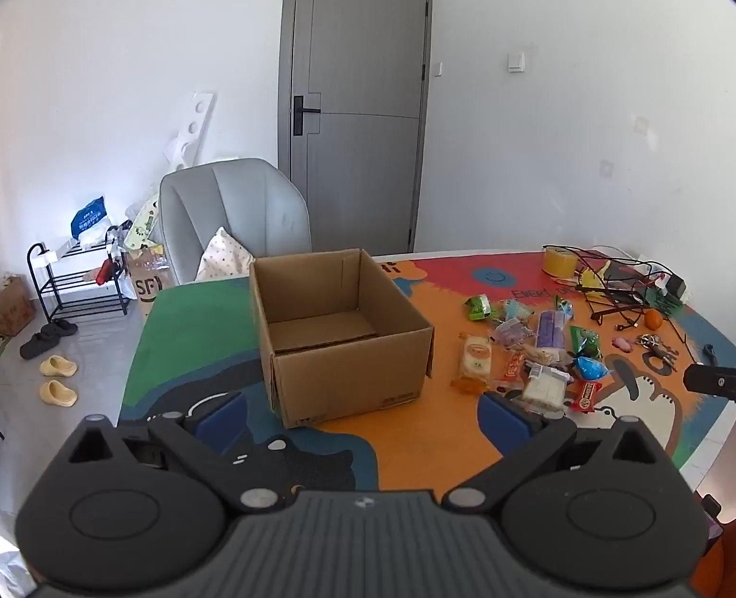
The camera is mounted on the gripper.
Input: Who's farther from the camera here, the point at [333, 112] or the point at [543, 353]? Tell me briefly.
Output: the point at [333, 112]
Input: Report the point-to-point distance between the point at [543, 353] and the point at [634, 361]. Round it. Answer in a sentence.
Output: It comes to 0.2 m.
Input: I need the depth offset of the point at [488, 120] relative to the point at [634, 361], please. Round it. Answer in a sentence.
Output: It's 0.9 m farther away.
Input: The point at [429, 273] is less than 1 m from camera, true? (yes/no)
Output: yes
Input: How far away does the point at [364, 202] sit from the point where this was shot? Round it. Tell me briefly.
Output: 2.1 m or so.
